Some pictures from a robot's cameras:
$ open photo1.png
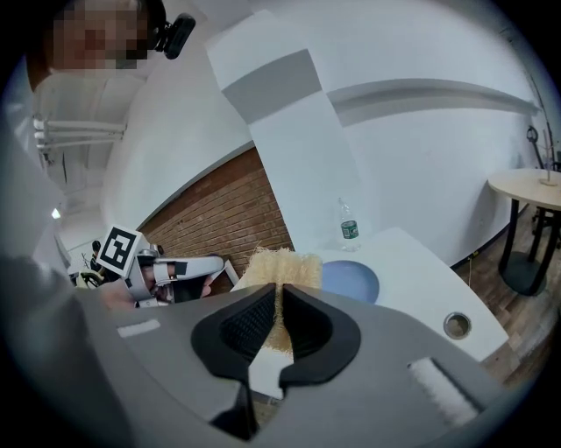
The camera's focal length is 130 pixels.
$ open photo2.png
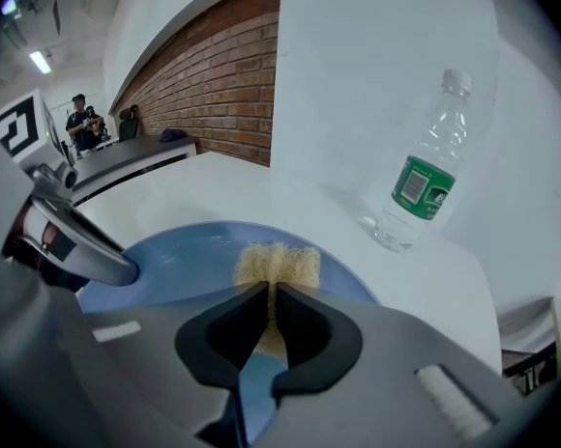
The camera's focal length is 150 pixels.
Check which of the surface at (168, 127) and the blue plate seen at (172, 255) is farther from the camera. The surface at (168, 127).
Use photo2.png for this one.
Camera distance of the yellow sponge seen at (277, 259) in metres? ~0.128m.
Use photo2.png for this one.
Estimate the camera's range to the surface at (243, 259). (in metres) ~0.134m.
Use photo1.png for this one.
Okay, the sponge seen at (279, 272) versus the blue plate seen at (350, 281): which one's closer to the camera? The sponge.
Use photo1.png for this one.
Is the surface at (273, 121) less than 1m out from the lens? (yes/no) Yes.
